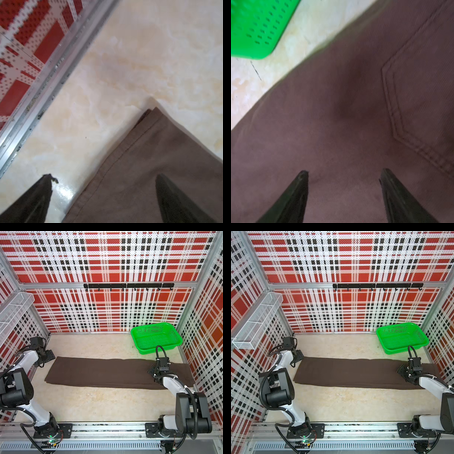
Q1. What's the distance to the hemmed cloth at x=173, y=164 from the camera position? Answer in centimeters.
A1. 18.9

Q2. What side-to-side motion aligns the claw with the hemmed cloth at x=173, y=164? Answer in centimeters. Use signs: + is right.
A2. 10.7

